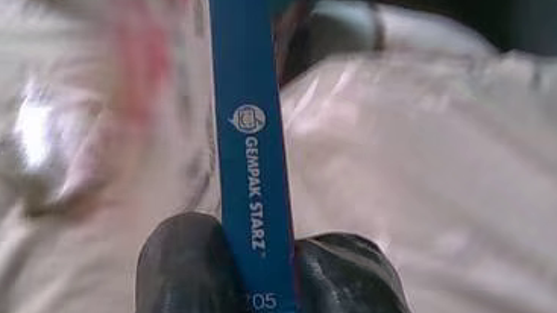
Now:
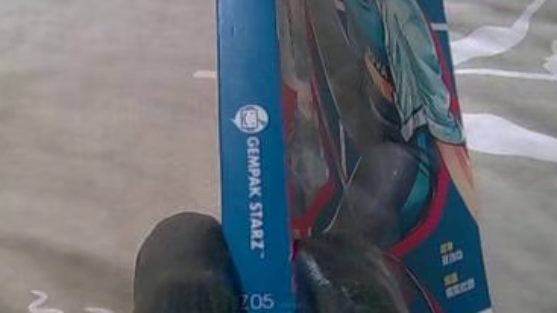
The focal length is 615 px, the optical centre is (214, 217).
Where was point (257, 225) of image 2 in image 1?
moved
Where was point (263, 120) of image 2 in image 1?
moved
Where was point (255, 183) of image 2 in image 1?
moved
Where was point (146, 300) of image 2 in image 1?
on the gripper
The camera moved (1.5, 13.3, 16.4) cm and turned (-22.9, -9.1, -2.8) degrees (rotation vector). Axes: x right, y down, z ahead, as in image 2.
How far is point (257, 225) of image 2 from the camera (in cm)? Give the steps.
Match in image 1: it moved, so can't triangulate
Estimated depth ≈ 9.0 cm
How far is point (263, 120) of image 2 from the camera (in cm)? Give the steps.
Match in image 1: it moved, so can't triangulate
Estimated depth ≈ 9.6 cm
